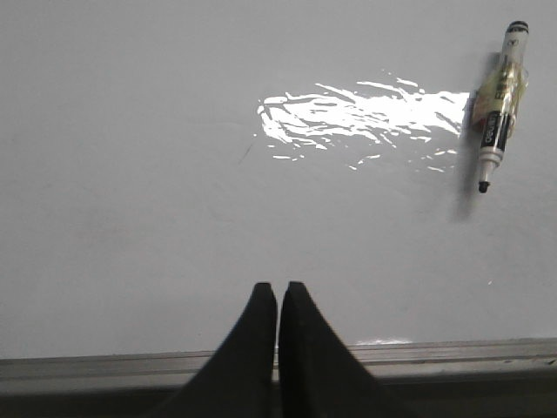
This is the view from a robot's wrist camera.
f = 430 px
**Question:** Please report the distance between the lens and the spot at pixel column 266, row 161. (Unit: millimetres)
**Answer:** 286 millimeters

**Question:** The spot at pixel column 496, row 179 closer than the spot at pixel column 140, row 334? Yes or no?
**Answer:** no

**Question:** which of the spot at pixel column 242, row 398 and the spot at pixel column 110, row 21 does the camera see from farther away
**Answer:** the spot at pixel column 110, row 21

